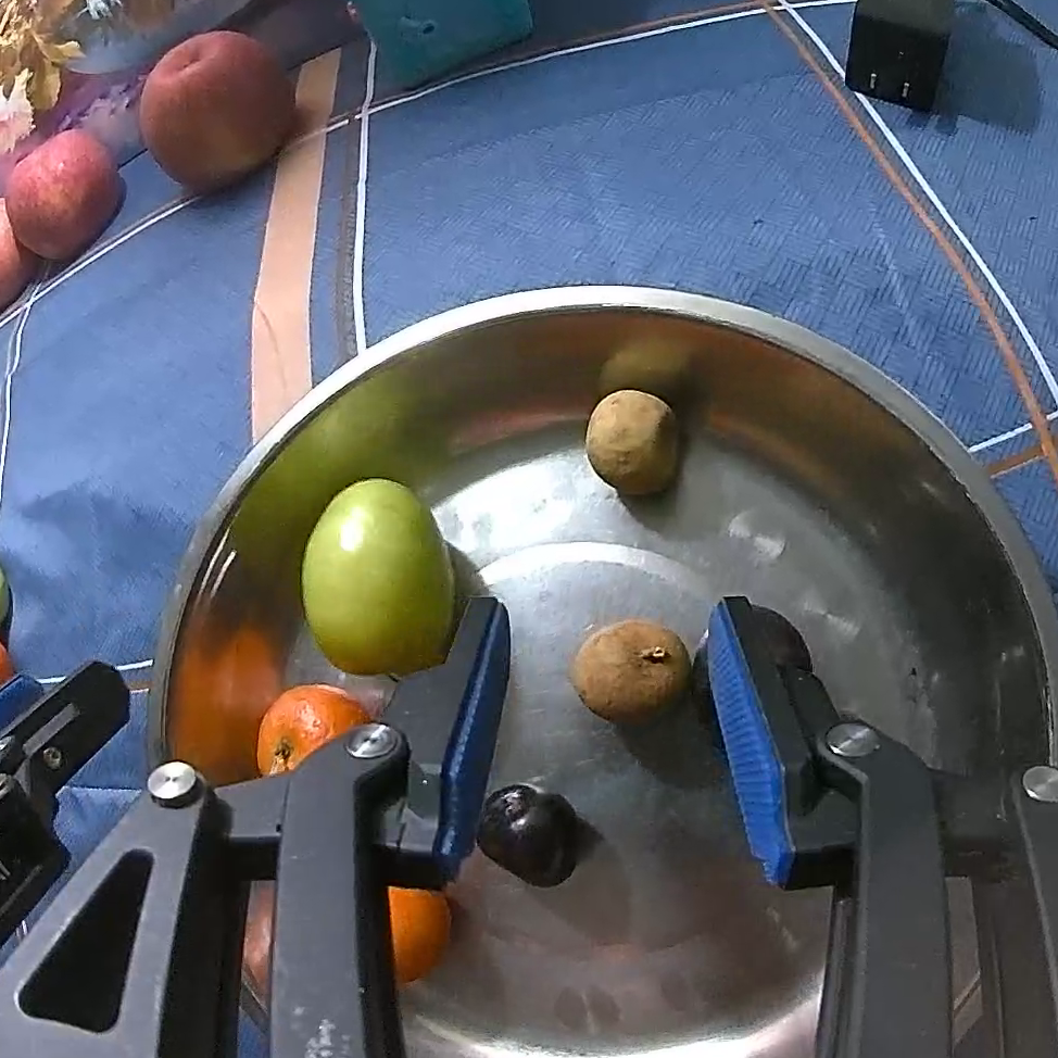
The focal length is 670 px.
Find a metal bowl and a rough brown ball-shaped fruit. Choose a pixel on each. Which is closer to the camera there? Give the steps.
Metal bowl: pixel (820, 495), depth ≈ 16.4 cm
Rough brown ball-shaped fruit: pixel (633, 667), depth ≈ 14.1 cm
Depths: 14.1 < 16.4
Answer: rough brown ball-shaped fruit
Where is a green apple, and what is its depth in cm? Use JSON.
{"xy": [379, 579], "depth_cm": 15.1}
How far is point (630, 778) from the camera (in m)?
0.15
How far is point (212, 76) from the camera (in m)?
0.22
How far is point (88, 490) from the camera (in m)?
0.21
